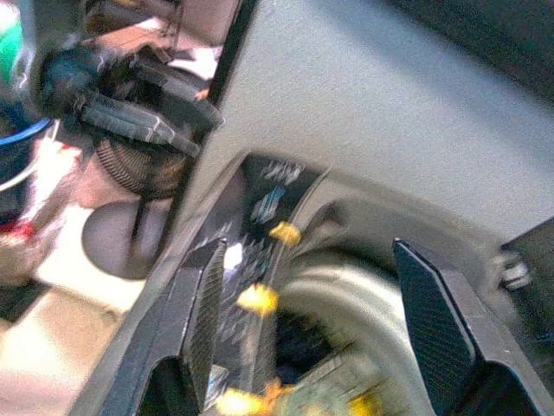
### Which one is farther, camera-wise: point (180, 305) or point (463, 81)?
Point (463, 81).

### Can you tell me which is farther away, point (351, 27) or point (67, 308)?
Point (67, 308).

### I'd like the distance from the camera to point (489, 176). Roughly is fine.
550 mm.

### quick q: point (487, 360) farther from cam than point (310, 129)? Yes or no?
No.

